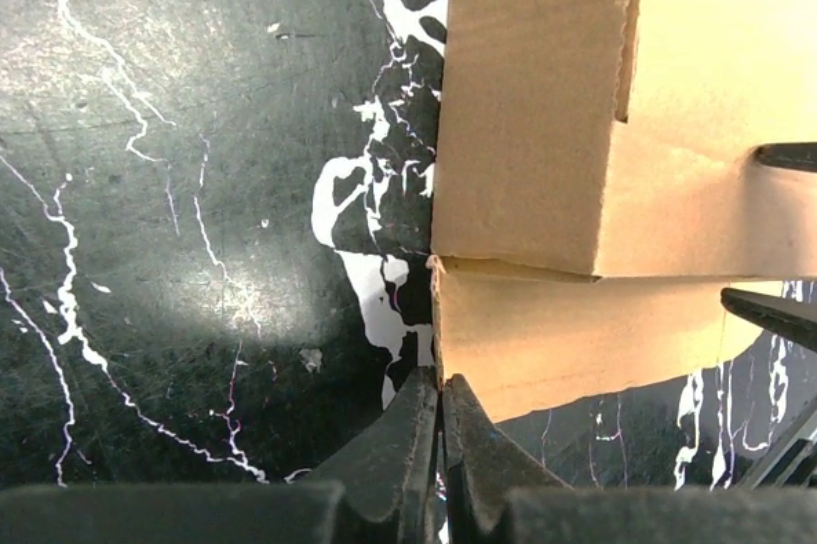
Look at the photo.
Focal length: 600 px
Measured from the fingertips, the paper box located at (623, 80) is eight centimetres away.
